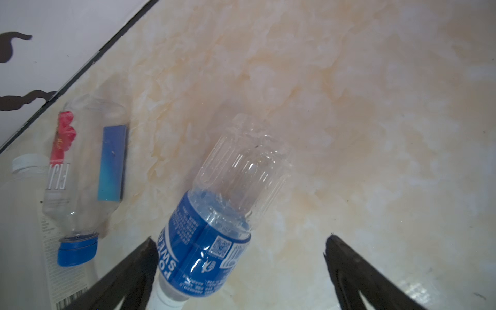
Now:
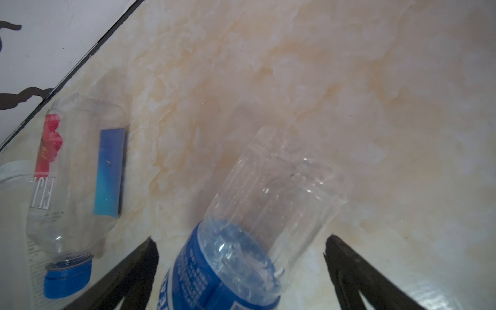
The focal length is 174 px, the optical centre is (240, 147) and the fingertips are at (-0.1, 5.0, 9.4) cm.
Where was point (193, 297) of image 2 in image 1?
[187, 237]
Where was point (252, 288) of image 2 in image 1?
[230, 227]
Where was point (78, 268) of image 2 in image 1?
[87, 242]
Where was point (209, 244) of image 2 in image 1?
[197, 201]
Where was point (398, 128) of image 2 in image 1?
[342, 120]
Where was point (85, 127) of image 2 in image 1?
[93, 123]
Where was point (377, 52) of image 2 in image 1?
[327, 62]
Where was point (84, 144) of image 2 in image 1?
[91, 137]
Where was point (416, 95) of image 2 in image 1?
[355, 95]
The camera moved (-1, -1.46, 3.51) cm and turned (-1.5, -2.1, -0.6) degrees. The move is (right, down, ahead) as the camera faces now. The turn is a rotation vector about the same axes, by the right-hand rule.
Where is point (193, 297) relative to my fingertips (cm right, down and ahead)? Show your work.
In image 1: (187, 237)
Lens distortion: small
Without the rotation = (187, 237) rotated by (1.5, 2.1, 0.6) degrees = (194, 230)
Parallax in y = 230 − 297 = -67 px
Pixels from centre = 230 − 147 = 83 px
Depth = (focal length × move down − pixels from centre × move ahead) / parallax = (174 × (-1.46) − 83 × 3.51) / (-67) = (-254.04 − 291.33) / (-67) = -545.37 / (-67) = 8.1 cm
Right of the camera ≈ -2.2 cm
Down from the camera ≈ 6.6 cm
Offset = (right, down, depth) − fingertips = (-2.2, 6.6, 8.1) − (-0.1, 5.0, 9.4) = (-2.1, 1.6, -1.3) cm
Between the fingers? maybe
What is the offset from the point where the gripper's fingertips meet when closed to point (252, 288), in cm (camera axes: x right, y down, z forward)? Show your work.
In image 1: (230, 227)
Lens distortion: small
Without the rotation = (230, 227) rotated by (1.5, 2.1, 0.6) degrees = (236, 221)
Parallax in y = 221 − 288 = -67 px
Pixels from centre = 221 − 147 = 74 px
Depth = (focal length × move down − pixels from centre × move ahead) / parallax = (174 × (-1.46) − 74 × 3.51) / (-67) = (-254.04 − 259.74) / (-67) = -513.78 / (-67) = 7.7 cm
Right of the camera ≈ 0.5 cm
Down from the camera ≈ 5.8 cm
Offset = (right, down, depth) − fingertips = (0.5, 5.8, 7.7) − (-0.1, 5.0, 9.4) = (0.6, 0.8, -1.7) cm
Between the fingers? yes
